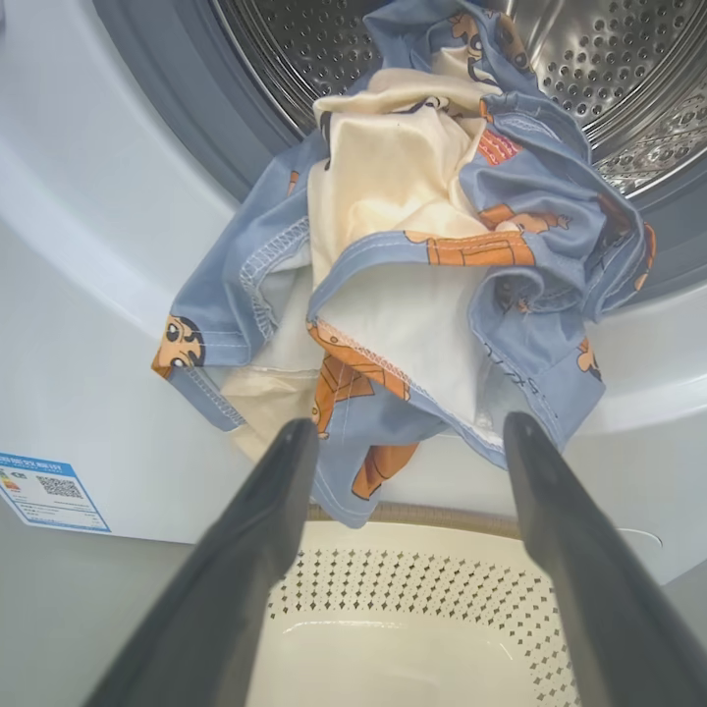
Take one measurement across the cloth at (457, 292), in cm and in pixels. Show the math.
Real size ≈ 17.6 cm
Edge pixels: (270, 165), (602, 391)
Size in pixels = √((602 − 270)² + (391 − 165)²) = 402 px
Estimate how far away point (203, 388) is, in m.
0.246
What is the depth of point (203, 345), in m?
0.225
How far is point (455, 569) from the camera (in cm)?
36.2
